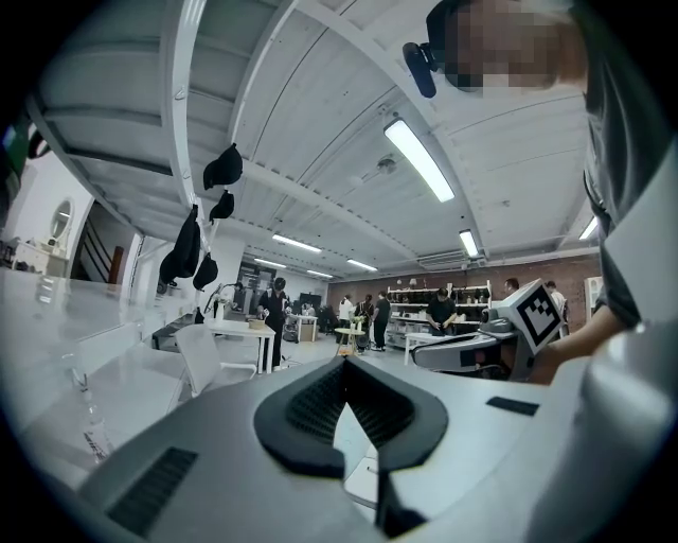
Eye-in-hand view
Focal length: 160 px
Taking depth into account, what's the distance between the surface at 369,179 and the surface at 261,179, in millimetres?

approx. 1528 millimetres

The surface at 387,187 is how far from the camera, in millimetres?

approx. 2145 millimetres

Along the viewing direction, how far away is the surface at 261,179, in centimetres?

approx. 192.8 centimetres

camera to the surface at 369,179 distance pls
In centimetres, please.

approx. 205.6 centimetres

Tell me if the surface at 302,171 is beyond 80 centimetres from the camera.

yes

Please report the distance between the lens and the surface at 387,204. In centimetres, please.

approx. 252.3 centimetres

